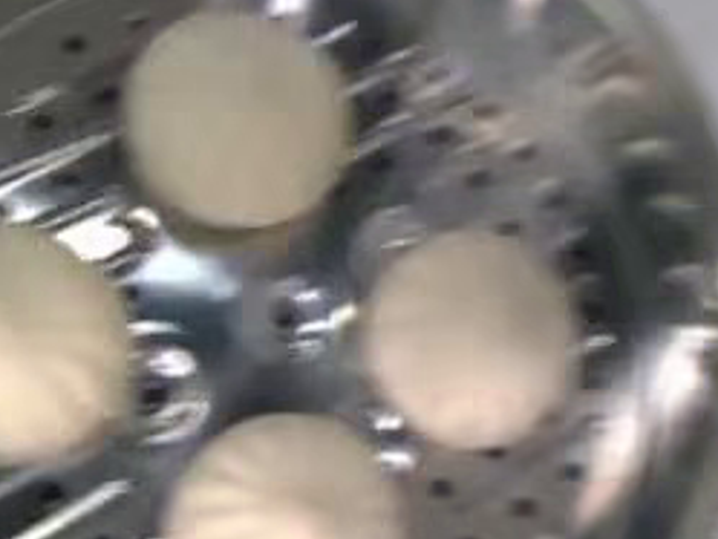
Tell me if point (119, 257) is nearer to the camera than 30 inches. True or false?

true

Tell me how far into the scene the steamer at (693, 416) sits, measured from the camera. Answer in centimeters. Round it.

29

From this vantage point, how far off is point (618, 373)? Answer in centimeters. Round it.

35

